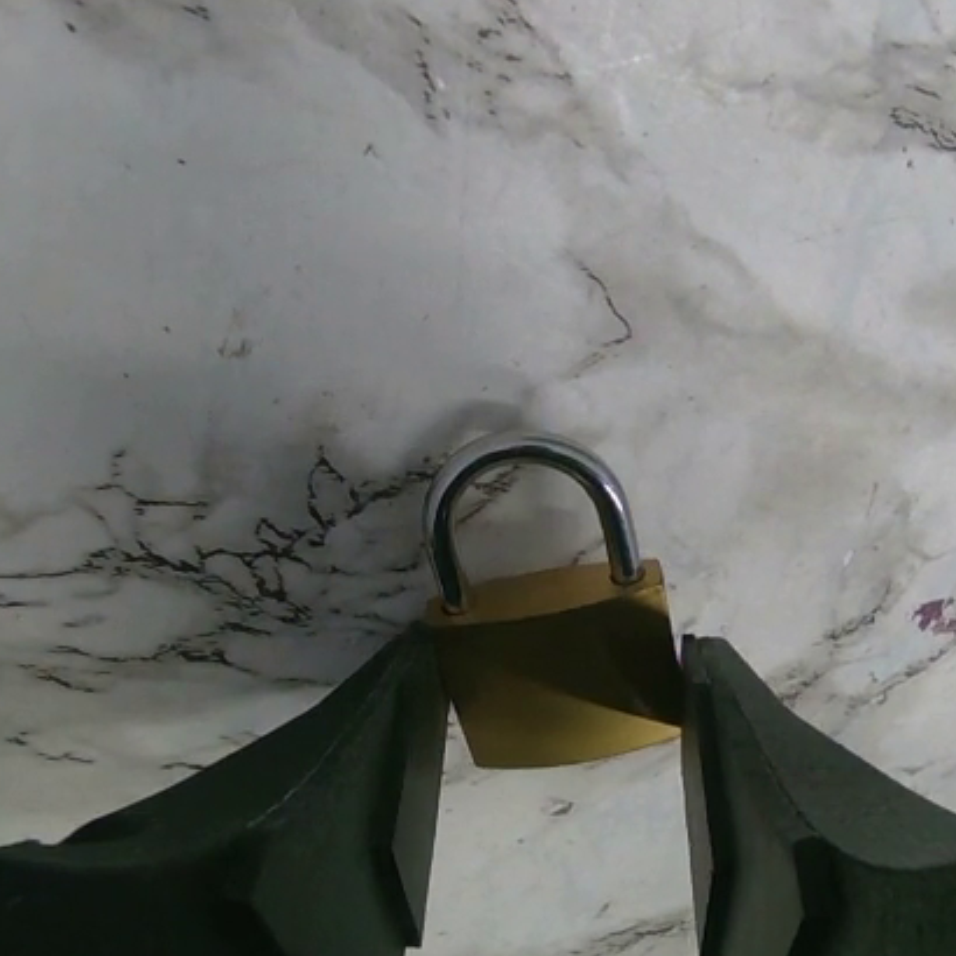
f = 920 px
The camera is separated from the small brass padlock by 6 in.
